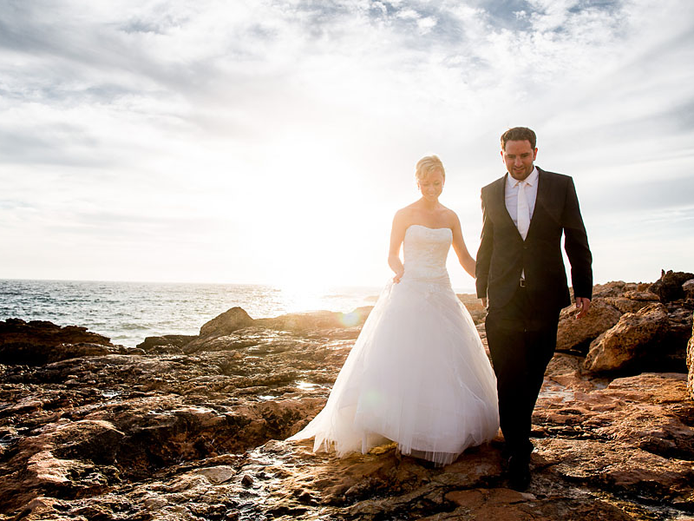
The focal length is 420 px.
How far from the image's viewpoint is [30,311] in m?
31.5

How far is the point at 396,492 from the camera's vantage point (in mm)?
2884

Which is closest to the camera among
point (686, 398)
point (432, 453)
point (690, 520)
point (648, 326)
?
point (690, 520)

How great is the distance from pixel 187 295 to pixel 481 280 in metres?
69.6

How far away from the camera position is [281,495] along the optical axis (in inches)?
116

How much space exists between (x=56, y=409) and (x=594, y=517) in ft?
19.3

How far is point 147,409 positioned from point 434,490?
3.35 meters

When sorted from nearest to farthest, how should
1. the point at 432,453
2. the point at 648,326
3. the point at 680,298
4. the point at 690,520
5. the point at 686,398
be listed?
the point at 690,520 → the point at 432,453 → the point at 686,398 → the point at 648,326 → the point at 680,298

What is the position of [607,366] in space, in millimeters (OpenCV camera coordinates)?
(3726, 1526, 6146)

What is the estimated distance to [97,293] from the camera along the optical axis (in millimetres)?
62755

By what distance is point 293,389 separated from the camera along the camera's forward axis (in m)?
6.27

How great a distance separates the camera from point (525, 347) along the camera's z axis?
11.2ft

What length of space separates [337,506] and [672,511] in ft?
6.54

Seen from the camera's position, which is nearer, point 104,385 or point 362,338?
point 362,338

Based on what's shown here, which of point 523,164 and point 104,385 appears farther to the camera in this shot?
point 104,385

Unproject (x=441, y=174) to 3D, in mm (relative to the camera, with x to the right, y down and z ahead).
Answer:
(953, -859, 4261)

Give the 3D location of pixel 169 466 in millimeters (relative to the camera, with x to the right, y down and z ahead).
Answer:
(-1640, 1905, 3799)

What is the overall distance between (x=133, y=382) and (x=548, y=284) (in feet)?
21.0

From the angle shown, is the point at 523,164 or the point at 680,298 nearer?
the point at 523,164

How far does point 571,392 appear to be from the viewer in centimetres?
546

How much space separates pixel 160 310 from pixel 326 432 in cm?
3342

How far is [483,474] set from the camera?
10.00 feet

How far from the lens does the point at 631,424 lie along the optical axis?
12.6ft
